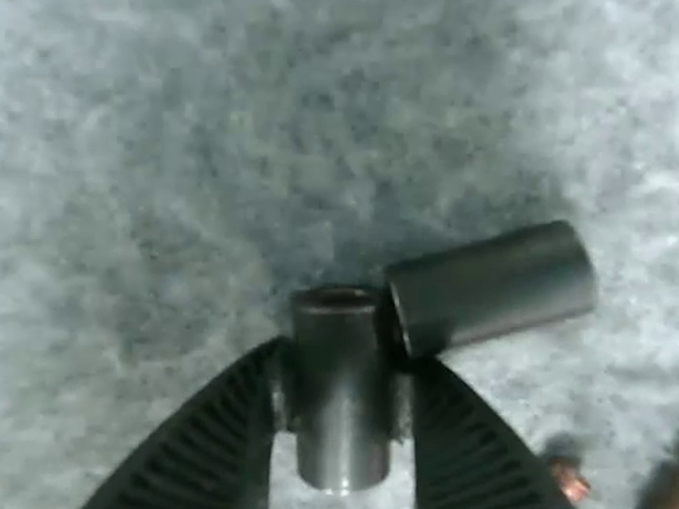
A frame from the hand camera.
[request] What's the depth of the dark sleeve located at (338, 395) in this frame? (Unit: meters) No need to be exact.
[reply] Close to 0.10 m.
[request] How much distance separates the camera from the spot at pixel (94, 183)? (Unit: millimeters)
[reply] 107 mm, roughly.
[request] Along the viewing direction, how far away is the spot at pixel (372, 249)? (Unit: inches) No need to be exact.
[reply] 4 in.
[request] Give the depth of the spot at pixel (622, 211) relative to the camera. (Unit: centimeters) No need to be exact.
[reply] It's 11 cm away.
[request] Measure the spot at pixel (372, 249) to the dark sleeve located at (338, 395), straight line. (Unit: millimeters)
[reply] Best guess: 26 mm.
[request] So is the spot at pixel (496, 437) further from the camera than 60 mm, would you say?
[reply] Yep.
